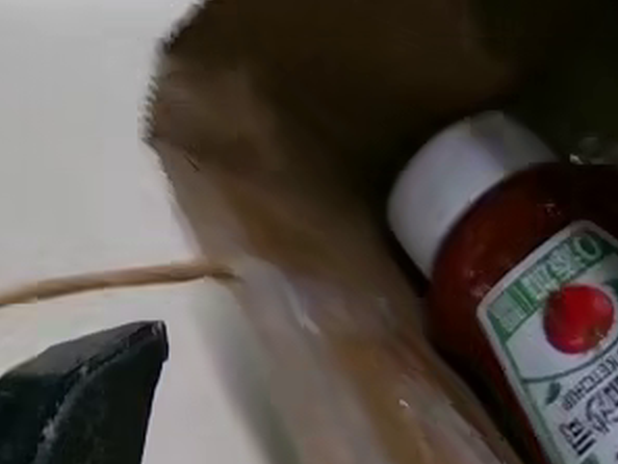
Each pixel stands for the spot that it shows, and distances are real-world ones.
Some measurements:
### Now find how far the spot at (567, 340) is from the spot at (123, 375).
Approx. 11.0 cm.

### How far back from the lens is the white cap?
Approx. 19.7 cm.

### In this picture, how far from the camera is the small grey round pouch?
Not in the image.

